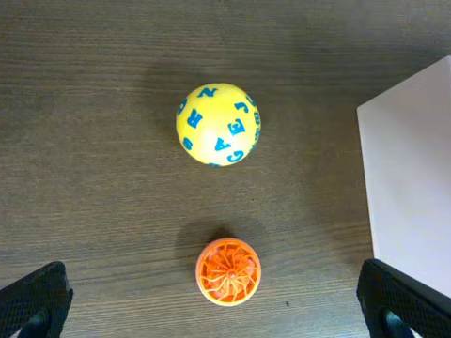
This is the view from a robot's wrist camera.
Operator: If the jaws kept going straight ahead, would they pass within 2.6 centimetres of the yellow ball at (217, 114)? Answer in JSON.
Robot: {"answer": true}
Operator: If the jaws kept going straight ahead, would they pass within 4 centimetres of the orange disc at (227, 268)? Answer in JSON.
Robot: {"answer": false}
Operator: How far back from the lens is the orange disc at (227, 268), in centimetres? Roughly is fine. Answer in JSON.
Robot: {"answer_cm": 24}
